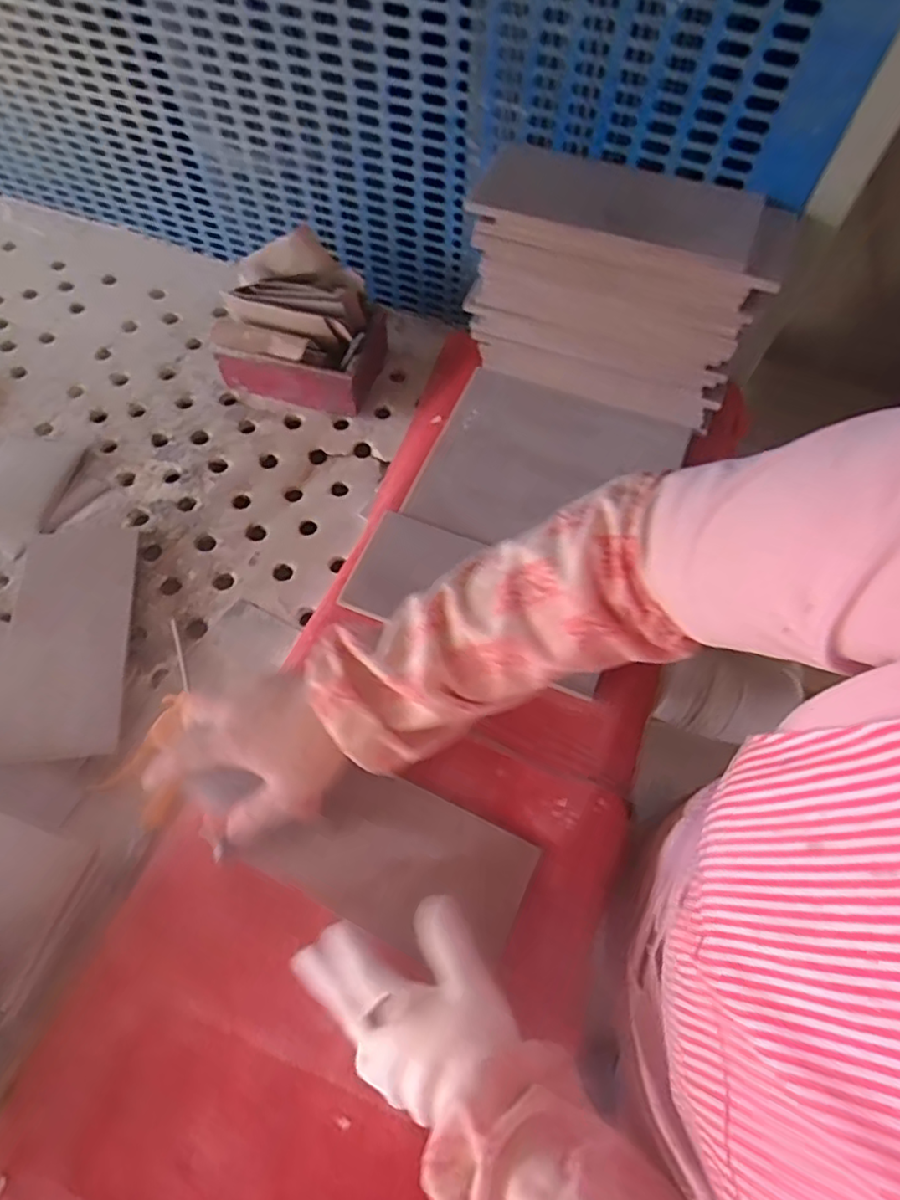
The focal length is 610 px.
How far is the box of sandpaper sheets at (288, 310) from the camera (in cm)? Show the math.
Edge pixels: (300, 225), (300, 408)
Physical span ≈ 23.3 cm
Span in pixels = 408 - 225 = 183 px
Distance = focal length · physical span / span in pixels = 610 · 23.3 / 183 = 77.7 cm
